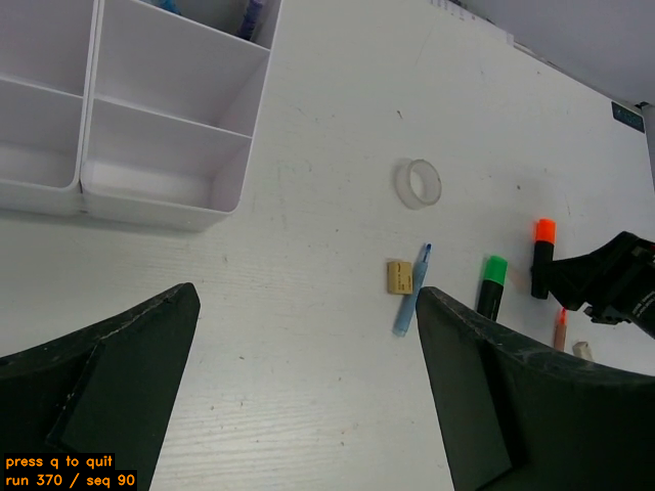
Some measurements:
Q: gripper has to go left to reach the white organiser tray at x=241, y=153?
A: Yes.
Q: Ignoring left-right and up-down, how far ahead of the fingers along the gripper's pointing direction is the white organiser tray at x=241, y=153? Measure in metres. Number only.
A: 0.14
